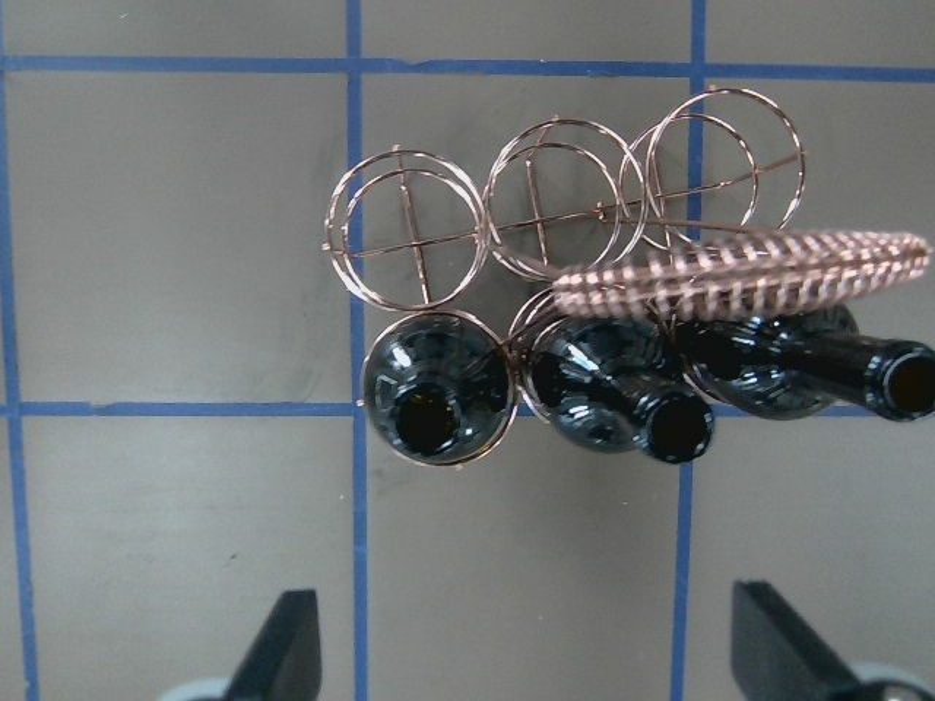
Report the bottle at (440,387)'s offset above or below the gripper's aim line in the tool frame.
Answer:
up: 4.0 centimetres
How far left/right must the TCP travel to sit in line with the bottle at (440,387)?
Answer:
left: 2.2 centimetres
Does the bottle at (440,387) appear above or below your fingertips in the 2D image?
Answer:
above
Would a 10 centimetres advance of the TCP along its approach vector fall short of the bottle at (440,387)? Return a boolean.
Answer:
false
